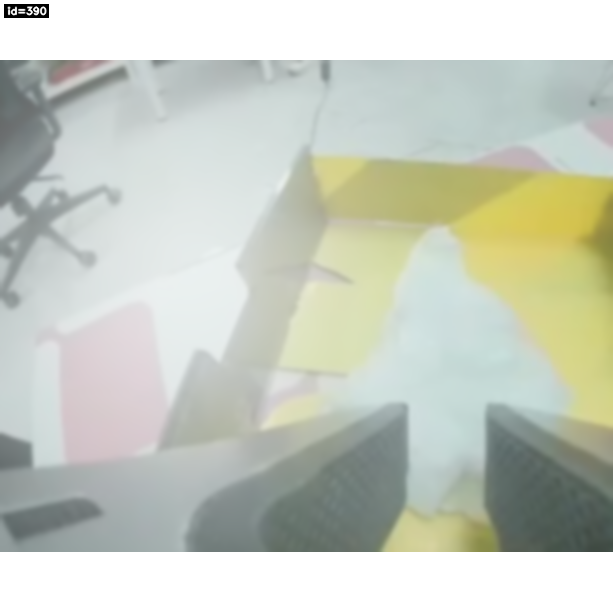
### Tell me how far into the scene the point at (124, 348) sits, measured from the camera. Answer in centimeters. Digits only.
21.1

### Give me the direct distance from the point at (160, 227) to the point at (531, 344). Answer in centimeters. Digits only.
160.1

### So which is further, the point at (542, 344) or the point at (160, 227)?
point at (160, 227)

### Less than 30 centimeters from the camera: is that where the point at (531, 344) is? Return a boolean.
true

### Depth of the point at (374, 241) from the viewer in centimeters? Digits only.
20.3

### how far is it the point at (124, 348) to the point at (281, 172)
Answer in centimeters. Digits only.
147.0

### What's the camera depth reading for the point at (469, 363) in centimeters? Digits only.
14.5

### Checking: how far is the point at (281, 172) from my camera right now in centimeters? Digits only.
155.5

